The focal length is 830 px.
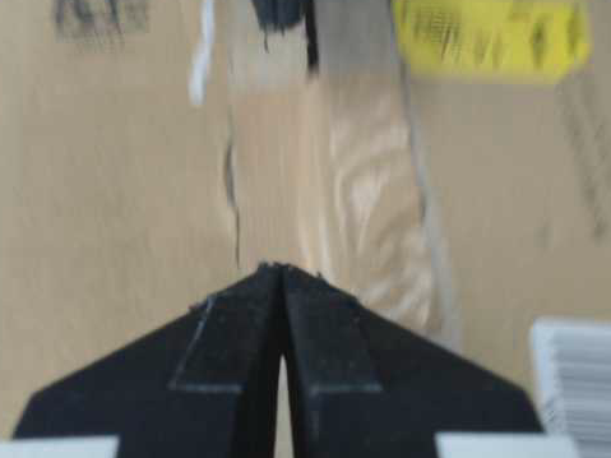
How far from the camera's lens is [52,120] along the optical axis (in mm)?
241

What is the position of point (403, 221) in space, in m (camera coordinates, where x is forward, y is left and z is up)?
(0.225, -0.027, 0.002)

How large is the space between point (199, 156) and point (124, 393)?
0.139m

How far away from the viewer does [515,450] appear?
8.3 cm

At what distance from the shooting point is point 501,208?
233 millimetres

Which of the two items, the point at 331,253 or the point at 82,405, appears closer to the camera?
the point at 82,405

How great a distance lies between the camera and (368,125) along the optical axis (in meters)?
0.235

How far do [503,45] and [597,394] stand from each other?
0.113 metres

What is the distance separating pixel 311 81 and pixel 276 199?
1.57 inches

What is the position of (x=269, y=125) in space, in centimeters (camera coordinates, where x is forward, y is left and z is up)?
(23.1, 1.0, 2.9)

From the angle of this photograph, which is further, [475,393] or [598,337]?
[598,337]

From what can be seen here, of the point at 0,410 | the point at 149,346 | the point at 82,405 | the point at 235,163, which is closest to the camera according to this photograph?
the point at 82,405

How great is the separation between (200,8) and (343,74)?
0.163 feet

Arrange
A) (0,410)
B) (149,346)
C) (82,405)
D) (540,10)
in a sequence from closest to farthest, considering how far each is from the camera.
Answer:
(82,405) < (149,346) < (0,410) < (540,10)

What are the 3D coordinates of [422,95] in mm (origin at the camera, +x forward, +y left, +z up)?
(246, -34, 39)

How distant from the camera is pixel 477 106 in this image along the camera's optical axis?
0.816ft

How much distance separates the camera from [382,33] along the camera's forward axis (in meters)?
0.252

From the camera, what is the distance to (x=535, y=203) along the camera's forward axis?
0.235m

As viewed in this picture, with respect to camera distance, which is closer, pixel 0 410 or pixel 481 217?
pixel 0 410

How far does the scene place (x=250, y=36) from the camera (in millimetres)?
247

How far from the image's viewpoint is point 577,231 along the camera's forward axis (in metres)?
0.232

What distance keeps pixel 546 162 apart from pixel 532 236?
26mm
